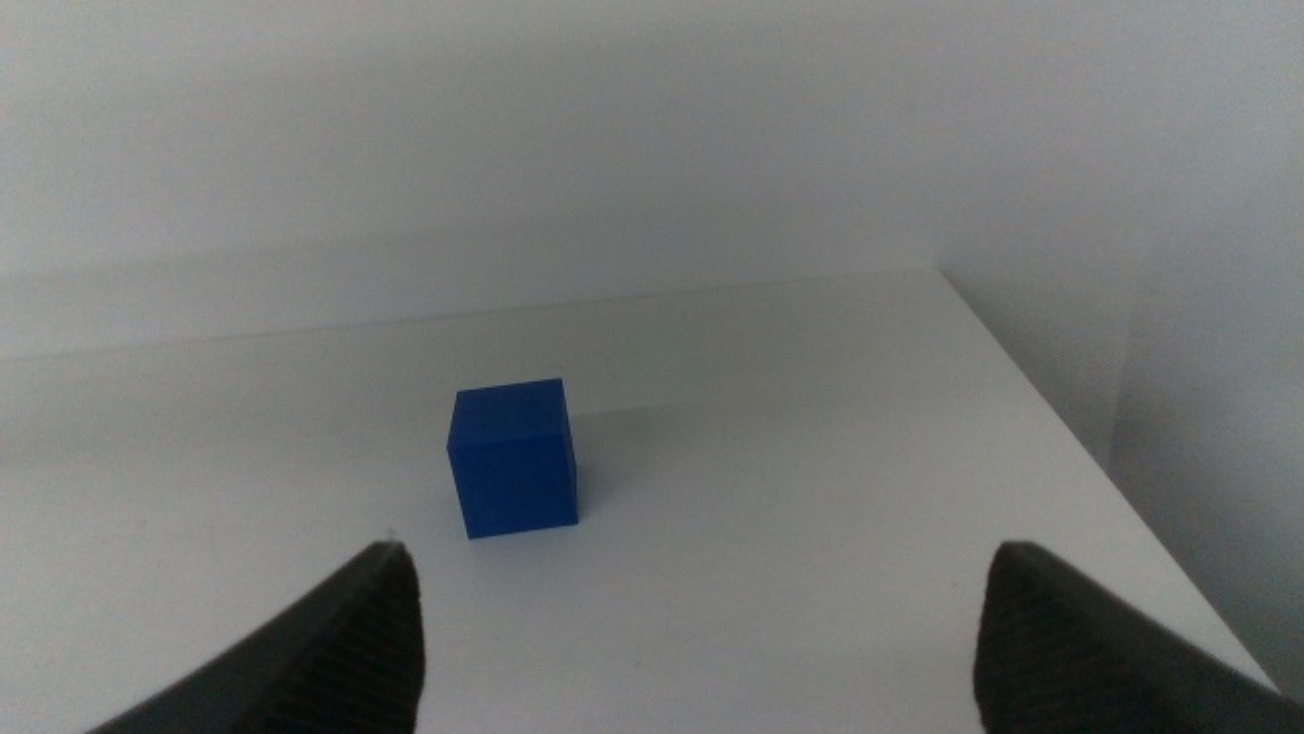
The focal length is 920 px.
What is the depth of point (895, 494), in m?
0.420
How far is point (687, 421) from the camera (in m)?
0.493
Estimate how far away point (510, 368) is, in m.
0.567
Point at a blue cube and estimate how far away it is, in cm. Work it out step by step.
Pixel: (512, 459)
Edges: (501, 387), (521, 530)
Size in pixels = sqrt((521 - 501)^2 + (530 - 387)^2) = 144 px
Actual size: about 6.7 cm
Distance from the camera = focal length * actual size / size in pixels = 920 * 6.7 / 144 = 42.8 cm
